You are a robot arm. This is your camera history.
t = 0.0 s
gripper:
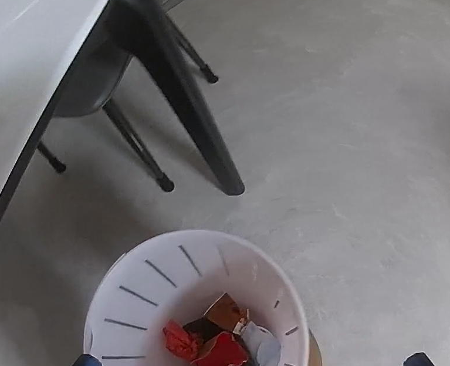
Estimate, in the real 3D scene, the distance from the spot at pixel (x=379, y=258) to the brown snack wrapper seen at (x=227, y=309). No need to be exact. 49 cm.
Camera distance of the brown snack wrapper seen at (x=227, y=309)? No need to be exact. 54 cm.
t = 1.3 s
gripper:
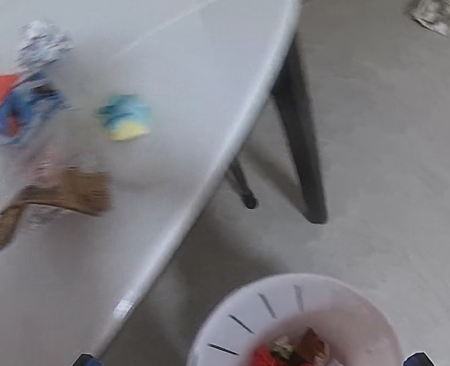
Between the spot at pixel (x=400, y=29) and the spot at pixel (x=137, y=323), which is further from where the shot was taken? The spot at pixel (x=400, y=29).
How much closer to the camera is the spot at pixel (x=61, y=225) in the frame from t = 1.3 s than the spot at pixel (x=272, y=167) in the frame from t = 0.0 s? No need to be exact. 77 cm.
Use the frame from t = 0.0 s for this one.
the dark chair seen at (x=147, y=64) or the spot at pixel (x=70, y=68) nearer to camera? The spot at pixel (x=70, y=68).
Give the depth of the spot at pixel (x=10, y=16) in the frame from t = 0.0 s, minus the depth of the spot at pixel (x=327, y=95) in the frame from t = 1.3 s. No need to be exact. -87 cm.
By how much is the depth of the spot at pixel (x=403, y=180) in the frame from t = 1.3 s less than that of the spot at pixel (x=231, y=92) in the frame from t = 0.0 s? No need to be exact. 19 cm.
